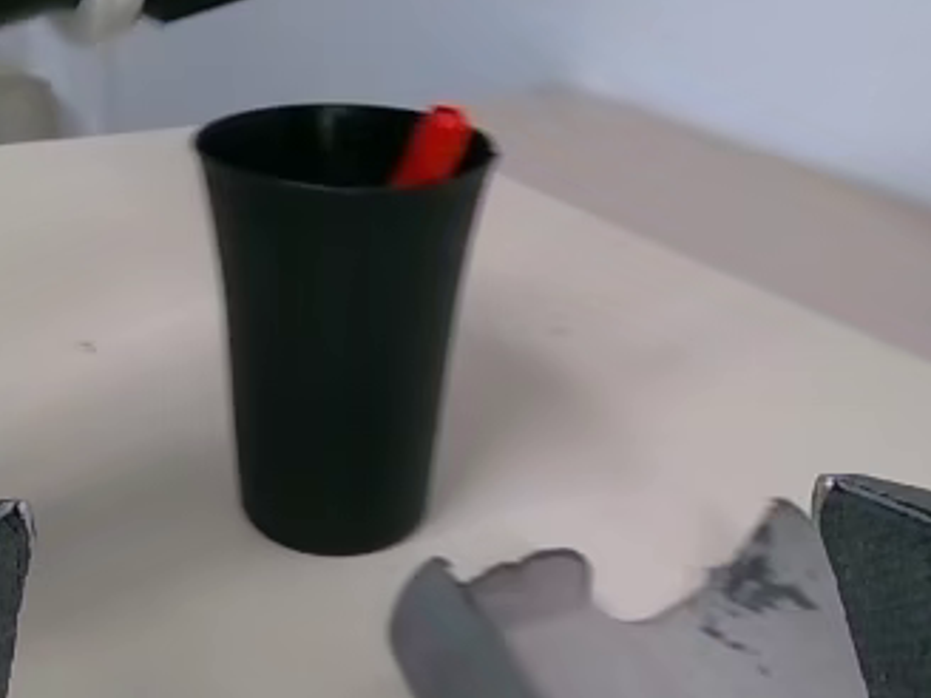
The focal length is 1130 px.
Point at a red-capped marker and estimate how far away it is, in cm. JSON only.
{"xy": [441, 140], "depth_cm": 25.1}
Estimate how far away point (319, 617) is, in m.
0.29
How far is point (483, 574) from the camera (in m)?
0.30
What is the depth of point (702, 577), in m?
0.31
